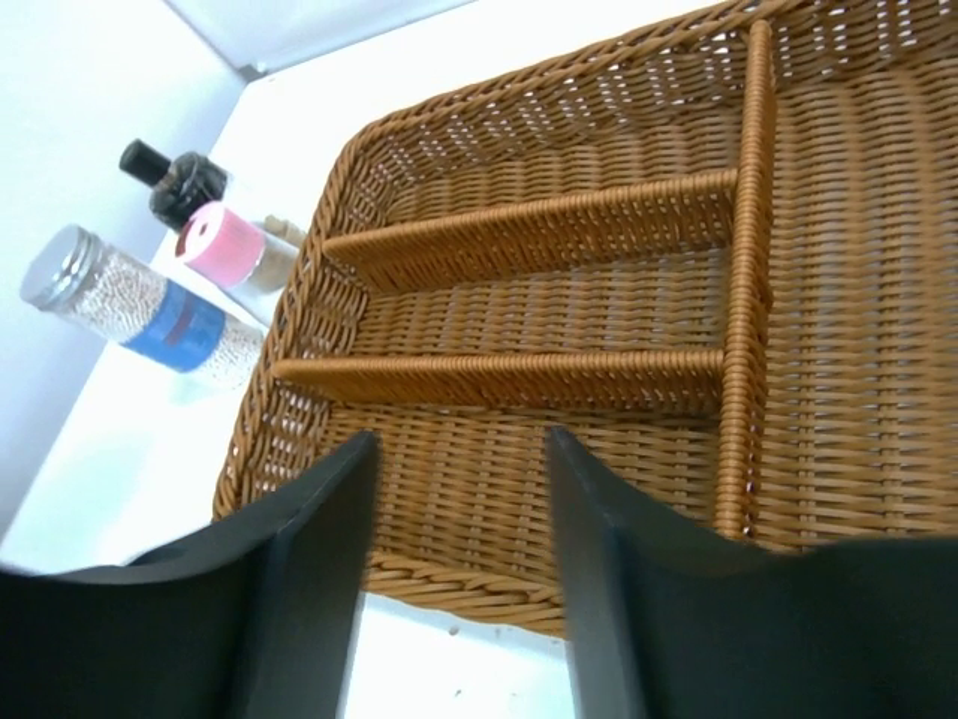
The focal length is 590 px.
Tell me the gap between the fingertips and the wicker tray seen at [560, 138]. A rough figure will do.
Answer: around 28 centimeters
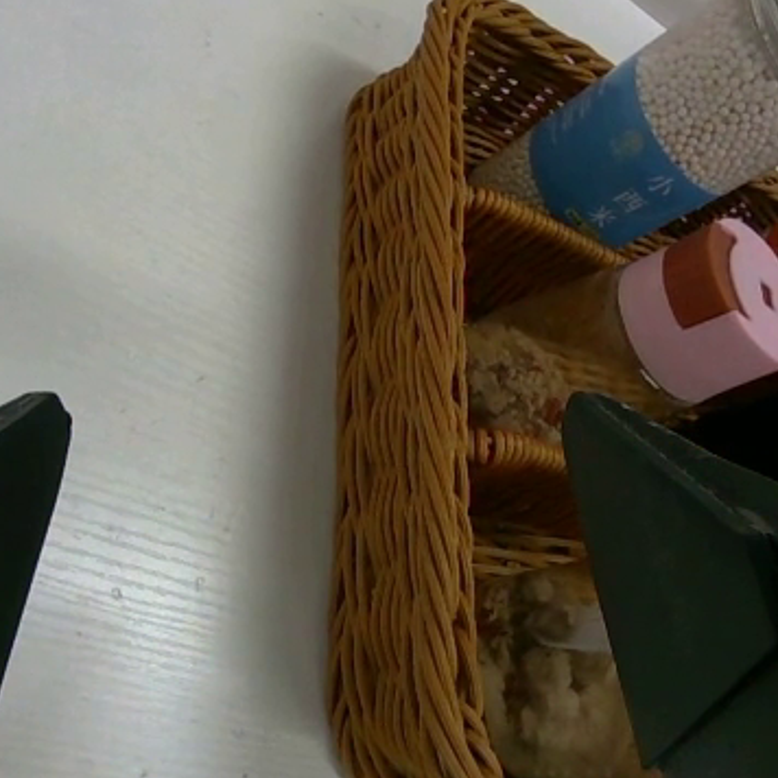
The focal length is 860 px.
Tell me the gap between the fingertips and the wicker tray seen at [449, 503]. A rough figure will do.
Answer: around 8 centimeters
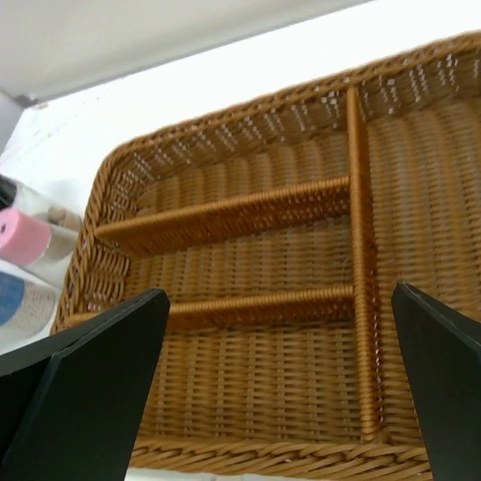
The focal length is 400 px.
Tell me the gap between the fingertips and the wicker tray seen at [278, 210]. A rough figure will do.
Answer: around 18 centimeters
